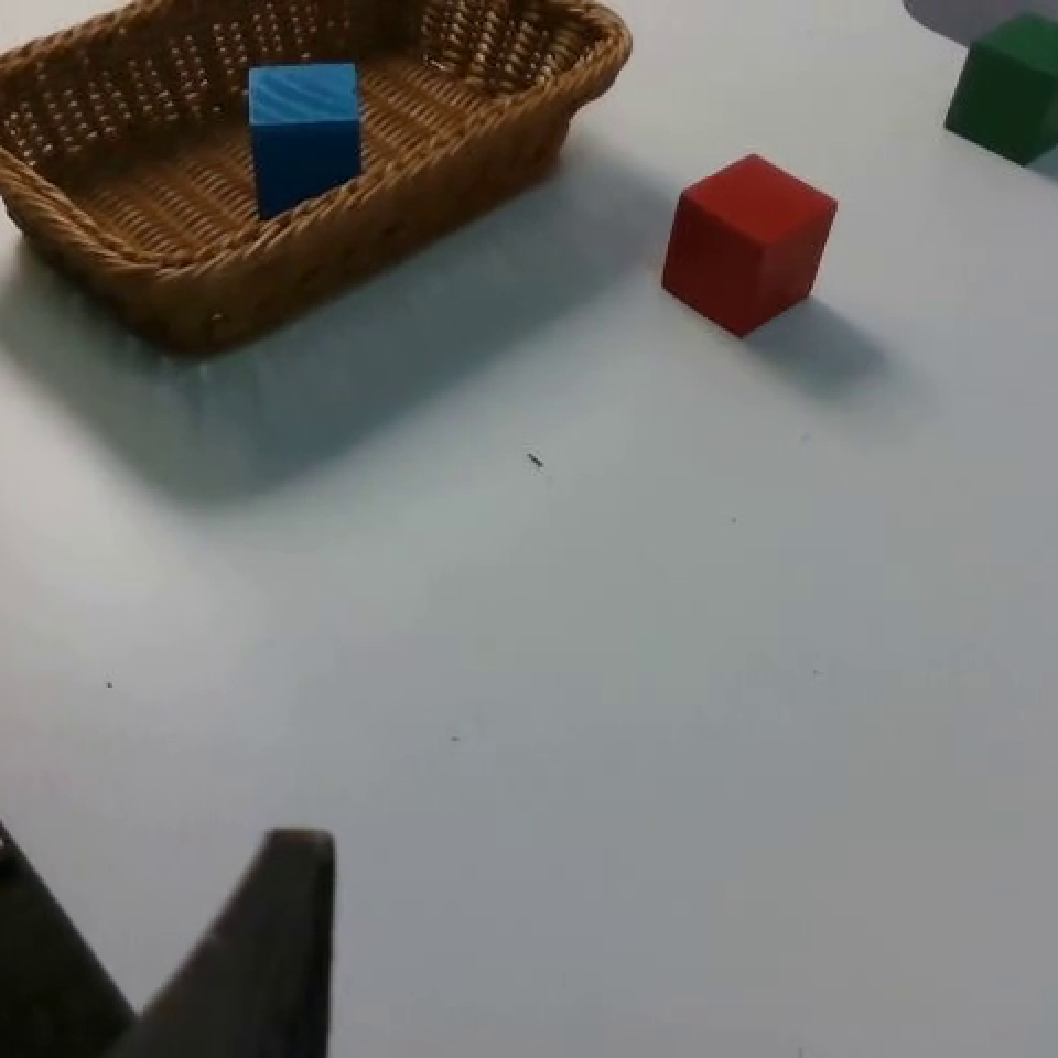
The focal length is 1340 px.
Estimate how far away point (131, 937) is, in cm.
40.9
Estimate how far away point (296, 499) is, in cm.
53.4
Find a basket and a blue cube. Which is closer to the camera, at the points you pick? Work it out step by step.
Basket: pixel (162, 298), depth ~ 53.8 cm
Blue cube: pixel (305, 133), depth ~ 60.3 cm
Compare the depths: 53.8 < 60.3
Answer: basket
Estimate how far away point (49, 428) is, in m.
0.560
